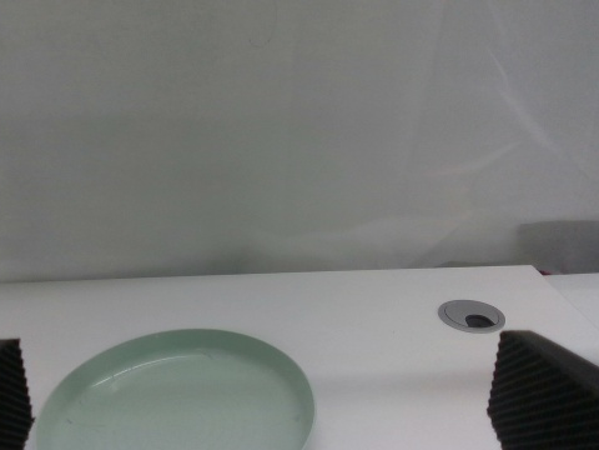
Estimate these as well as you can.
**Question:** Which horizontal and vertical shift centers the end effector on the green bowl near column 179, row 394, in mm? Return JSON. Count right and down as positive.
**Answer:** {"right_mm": -54, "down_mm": 195}

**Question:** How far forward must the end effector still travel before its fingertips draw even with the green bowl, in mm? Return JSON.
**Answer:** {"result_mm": 252}

